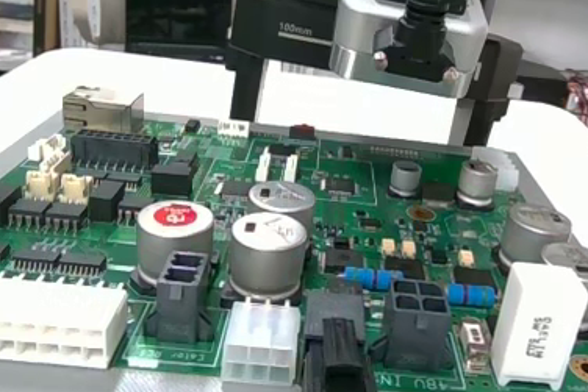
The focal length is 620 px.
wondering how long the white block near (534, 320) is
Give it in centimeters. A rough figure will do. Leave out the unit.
3
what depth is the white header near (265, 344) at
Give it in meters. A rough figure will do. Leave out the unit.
0.12
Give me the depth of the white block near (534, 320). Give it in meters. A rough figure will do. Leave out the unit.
0.13
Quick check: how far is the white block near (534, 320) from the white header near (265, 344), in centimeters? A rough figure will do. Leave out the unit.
6
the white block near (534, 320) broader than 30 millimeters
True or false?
False.
